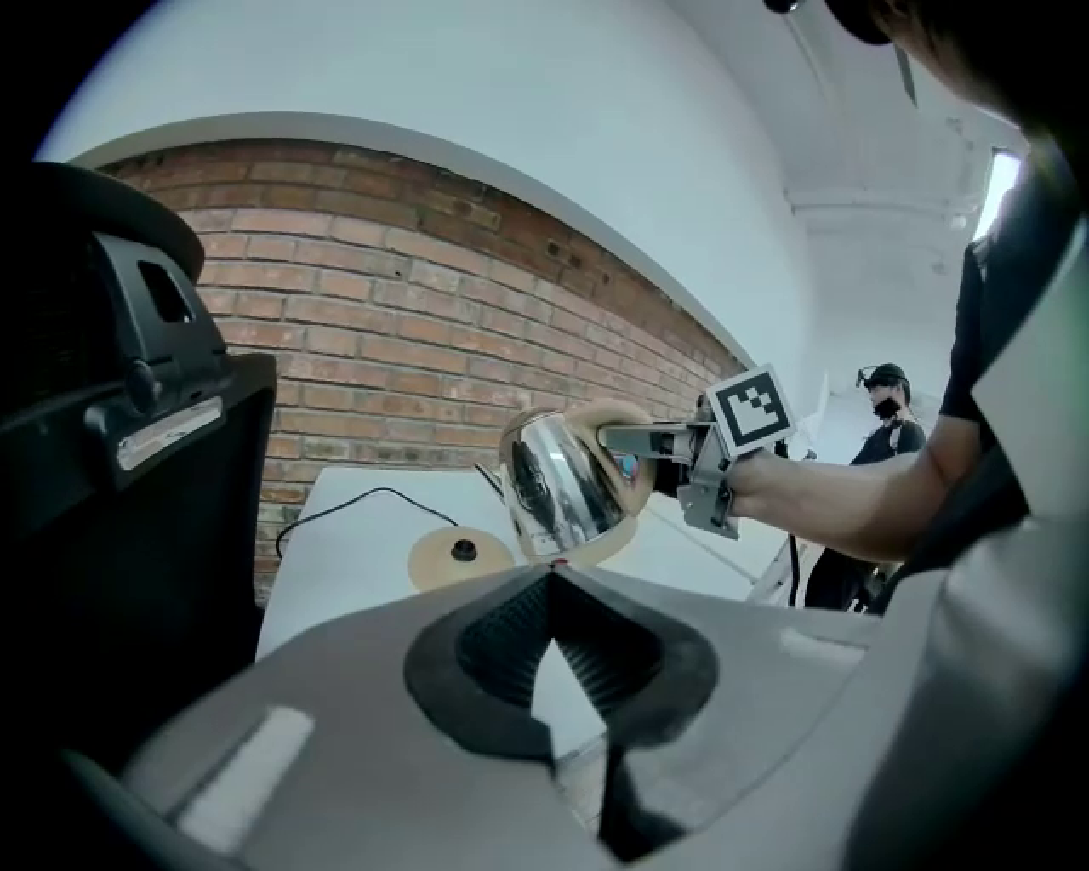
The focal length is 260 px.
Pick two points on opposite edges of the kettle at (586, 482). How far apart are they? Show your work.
True size ≈ 17.8 cm
Opposite edges: (502, 489), (653, 477)
Apparent size = √((653 - 502)² + (489 - 477)²) = 151 px
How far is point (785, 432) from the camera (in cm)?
17.3
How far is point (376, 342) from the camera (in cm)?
46.9
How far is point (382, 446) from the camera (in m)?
0.54
